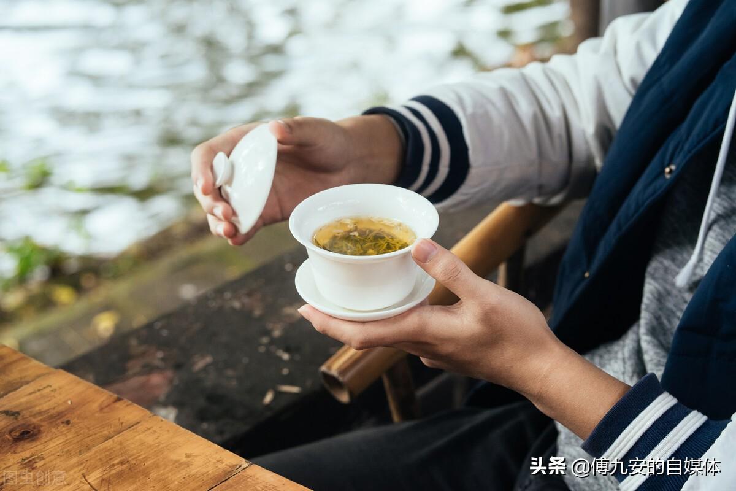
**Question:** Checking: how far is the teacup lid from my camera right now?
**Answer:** 27.1 inches

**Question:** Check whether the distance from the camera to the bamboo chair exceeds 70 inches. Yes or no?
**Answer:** no

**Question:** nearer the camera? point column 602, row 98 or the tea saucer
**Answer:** the tea saucer

